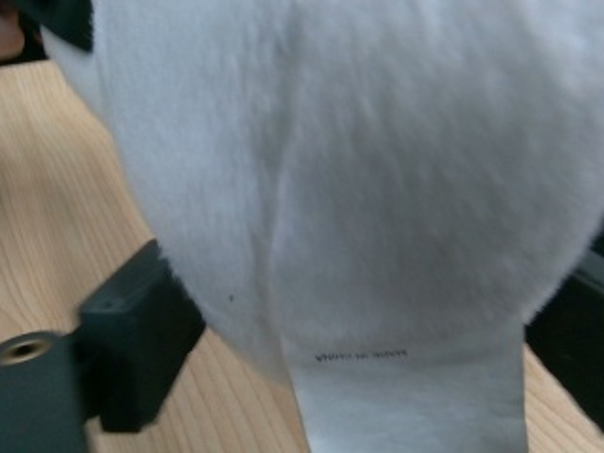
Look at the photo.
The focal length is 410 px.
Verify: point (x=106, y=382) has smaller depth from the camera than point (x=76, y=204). yes
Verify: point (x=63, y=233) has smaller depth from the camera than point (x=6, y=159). yes
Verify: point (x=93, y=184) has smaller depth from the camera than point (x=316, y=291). no
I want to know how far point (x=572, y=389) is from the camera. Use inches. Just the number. 2.9
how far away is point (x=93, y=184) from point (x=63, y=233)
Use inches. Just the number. 2.0
